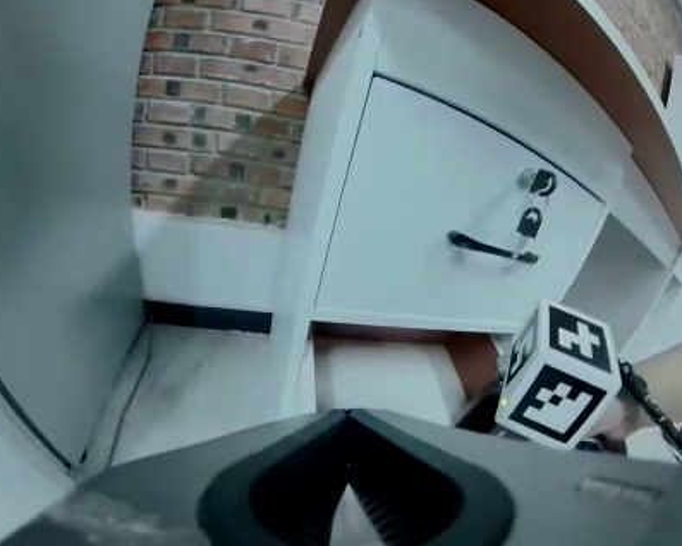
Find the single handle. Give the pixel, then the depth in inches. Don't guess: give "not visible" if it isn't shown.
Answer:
x=478, y=246, 7.8 inches
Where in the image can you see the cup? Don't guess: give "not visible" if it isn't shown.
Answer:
not visible
